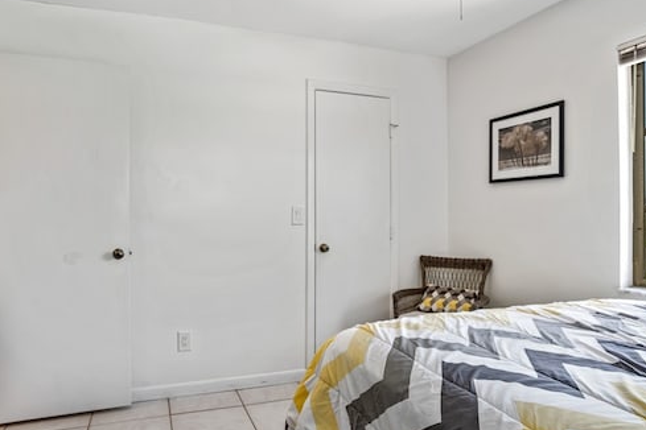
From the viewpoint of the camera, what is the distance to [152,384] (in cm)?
238

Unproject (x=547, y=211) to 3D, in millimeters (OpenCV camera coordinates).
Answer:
(1338, -18, 2593)

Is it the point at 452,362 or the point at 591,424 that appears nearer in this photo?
the point at 591,424

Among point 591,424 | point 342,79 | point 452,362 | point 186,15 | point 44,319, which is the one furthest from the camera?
point 342,79

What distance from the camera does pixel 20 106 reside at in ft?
6.62

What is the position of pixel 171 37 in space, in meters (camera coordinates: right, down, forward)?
(-0.96, -1.11, 2.48)

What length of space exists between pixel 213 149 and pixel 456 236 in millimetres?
1957

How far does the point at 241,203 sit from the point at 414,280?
1480 mm

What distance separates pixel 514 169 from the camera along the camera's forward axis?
280cm

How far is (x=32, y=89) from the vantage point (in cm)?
204

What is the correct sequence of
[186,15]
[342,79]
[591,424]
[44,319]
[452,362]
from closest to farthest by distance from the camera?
[591,424] → [452,362] → [44,319] → [186,15] → [342,79]

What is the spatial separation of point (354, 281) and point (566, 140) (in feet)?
5.10

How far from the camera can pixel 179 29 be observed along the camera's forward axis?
2.50m

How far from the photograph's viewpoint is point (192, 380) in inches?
97.3

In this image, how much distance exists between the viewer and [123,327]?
87.5 inches

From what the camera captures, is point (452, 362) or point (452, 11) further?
point (452, 11)

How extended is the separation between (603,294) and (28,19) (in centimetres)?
349

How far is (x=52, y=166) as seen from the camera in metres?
2.08

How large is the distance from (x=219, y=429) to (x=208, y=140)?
5.51 feet

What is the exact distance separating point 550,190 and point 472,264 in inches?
28.1

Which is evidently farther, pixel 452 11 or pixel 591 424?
pixel 452 11

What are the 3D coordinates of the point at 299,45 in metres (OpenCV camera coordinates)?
(-0.17, -1.17, 2.81)

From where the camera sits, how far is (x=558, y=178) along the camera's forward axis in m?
2.54
